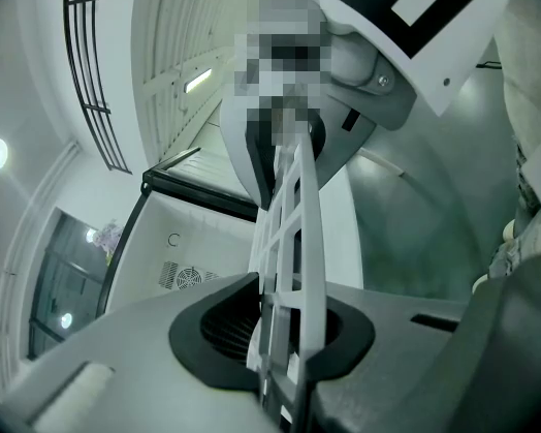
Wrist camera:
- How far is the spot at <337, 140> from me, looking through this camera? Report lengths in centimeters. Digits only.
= 9
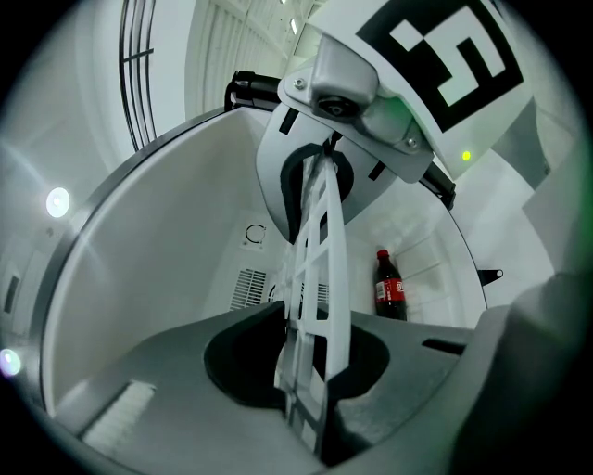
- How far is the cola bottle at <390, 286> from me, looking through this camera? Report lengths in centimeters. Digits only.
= 25
